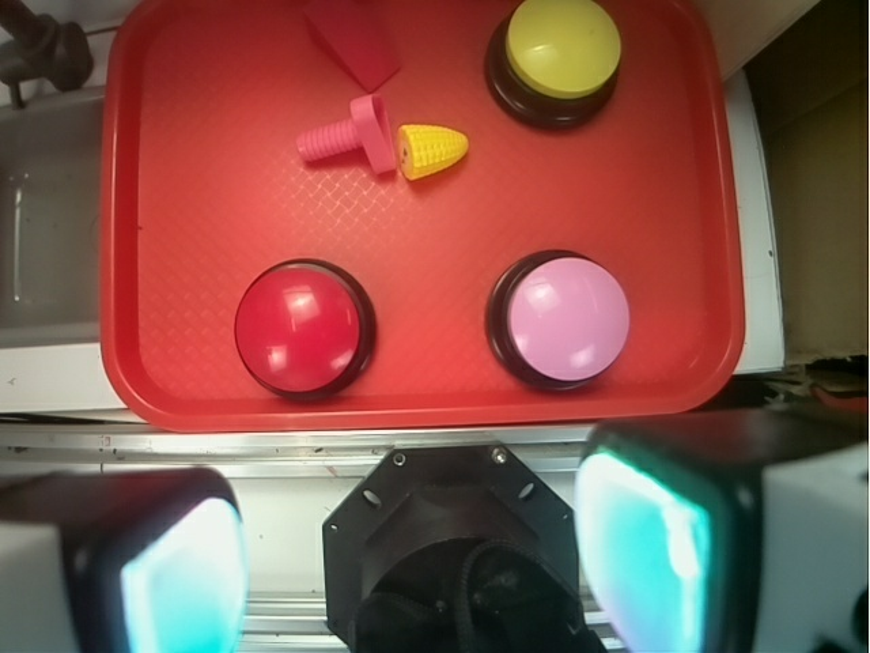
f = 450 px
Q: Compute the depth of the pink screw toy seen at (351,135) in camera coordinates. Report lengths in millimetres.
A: 270mm
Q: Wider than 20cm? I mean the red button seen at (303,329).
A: No
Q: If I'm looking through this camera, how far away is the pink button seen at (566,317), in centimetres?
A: 25.6cm
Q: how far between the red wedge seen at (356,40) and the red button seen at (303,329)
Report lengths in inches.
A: 7.9in
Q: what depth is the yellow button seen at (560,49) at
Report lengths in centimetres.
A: 25.9cm
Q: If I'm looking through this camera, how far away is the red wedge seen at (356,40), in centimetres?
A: 29.2cm
